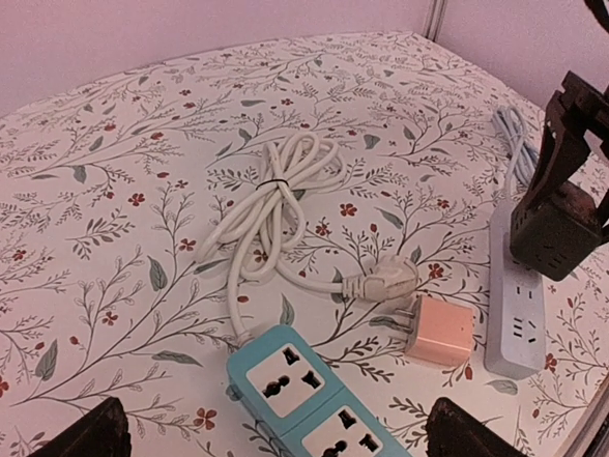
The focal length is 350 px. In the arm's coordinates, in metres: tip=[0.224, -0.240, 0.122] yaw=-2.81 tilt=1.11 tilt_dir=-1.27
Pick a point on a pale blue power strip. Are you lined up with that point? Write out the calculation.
Pale blue power strip: pixel (336, 443)
Where the gripper would land if it went straight down: (266, 456)
Offset right in the image: about 0.038 m
Offset up in the image: about 0.005 m
Image right, in the arm's axes = (cos(yaw), sin(yaw)) = (cos(-2.81), sin(-2.81)) = (-0.946, -0.326)
Image up, in the arm's axes = (-sin(yaw), cos(yaw)) = (0.326, -0.946)
Move = offset right * image right + offset up * image up = 0.038 * (-0.946, -0.326) + 0.005 * (0.326, -0.946) = (-0.034, -0.017) m
Target = tip + move = (0.224, -0.240) + (-0.034, -0.017) = (0.190, -0.257) m
Distance to move = sqrt((-0.034)^2 + (-0.017)^2) = 0.038 m
Lined up (within 0.02 m)? 0.038 >= 0.02, so no
